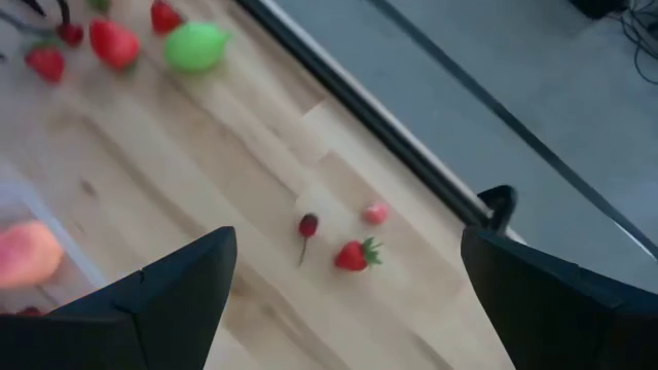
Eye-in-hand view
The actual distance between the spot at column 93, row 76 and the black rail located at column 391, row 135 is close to 34.8 centimetres.
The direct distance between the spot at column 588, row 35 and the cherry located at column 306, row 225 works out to 239.9 centimetres.
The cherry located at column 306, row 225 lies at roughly 35.6 centimetres from the camera.
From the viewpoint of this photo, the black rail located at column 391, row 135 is 41.8 centimetres away.
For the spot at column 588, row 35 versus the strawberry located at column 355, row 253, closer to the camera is the strawberry located at column 355, row 253.
